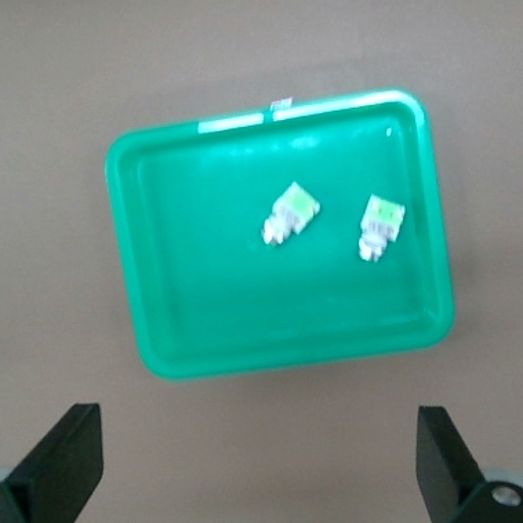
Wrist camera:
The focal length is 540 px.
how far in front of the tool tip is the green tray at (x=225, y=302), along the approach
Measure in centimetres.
About 41.8cm.
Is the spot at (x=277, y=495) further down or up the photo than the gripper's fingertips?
Down.
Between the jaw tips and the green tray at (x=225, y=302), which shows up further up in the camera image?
The green tray at (x=225, y=302).
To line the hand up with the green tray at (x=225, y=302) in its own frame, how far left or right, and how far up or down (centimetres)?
6.7cm left, 7.0cm down.
